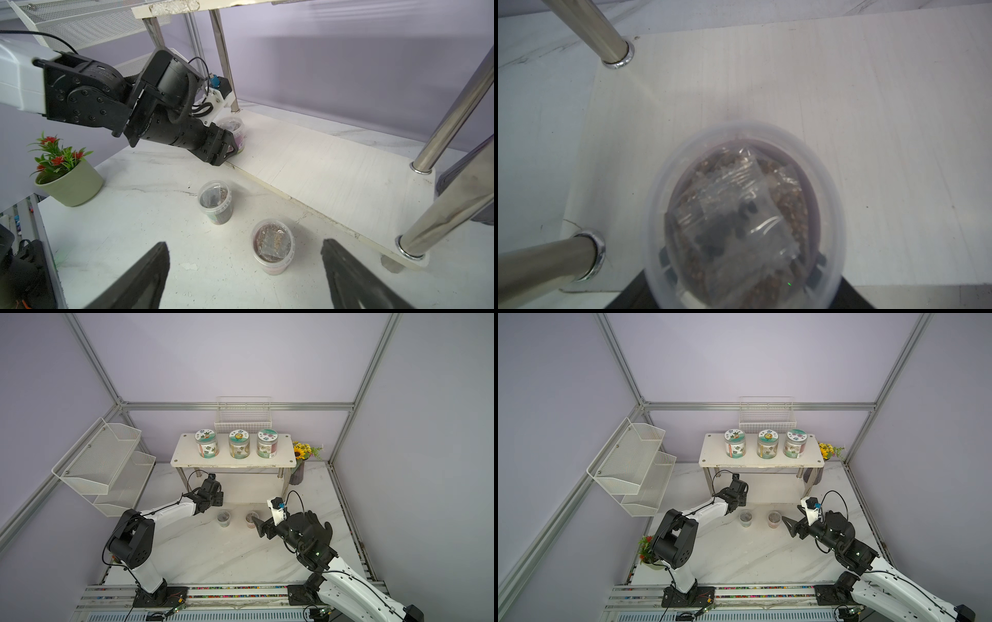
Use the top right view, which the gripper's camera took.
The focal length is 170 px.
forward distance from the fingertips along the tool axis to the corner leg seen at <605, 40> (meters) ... 0.10
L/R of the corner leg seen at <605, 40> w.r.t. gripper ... left
